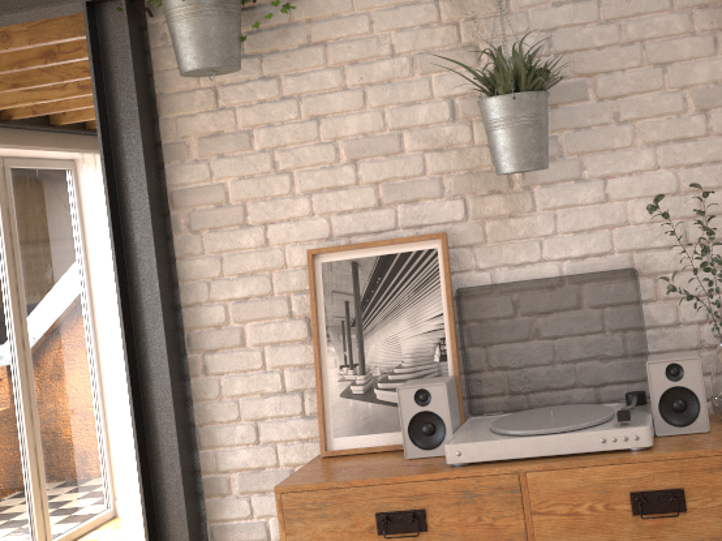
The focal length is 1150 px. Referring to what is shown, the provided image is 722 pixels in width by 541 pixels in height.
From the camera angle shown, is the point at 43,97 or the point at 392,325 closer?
the point at 392,325

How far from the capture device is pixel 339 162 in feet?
11.0

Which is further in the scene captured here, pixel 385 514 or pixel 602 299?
pixel 602 299

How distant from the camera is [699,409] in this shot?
286cm

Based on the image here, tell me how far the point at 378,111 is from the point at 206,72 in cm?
50

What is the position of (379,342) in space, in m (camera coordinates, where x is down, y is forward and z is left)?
(0.20, 3.27, -0.05)

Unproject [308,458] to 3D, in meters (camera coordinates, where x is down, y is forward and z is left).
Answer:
(0.54, 3.44, 0.15)

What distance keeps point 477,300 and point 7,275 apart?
4.08 metres

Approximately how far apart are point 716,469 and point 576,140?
98 cm

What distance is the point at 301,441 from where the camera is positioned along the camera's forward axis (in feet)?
11.3

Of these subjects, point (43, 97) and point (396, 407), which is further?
point (43, 97)

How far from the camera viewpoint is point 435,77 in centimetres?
326

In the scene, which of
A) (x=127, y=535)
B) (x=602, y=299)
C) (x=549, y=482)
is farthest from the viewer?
(x=127, y=535)

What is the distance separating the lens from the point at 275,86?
11.1ft

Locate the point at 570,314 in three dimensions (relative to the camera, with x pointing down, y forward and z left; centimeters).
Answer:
(12, 318, -58)

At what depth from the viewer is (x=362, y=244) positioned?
3.29m

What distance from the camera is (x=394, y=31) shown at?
129 inches

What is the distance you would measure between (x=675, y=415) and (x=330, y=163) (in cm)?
120

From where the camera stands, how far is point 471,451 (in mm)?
2873

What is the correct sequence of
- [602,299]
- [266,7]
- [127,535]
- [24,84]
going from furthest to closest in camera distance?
[127,535]
[24,84]
[266,7]
[602,299]

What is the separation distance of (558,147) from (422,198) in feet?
1.36

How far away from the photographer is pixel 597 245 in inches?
125

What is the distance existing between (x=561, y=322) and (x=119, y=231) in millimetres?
1331
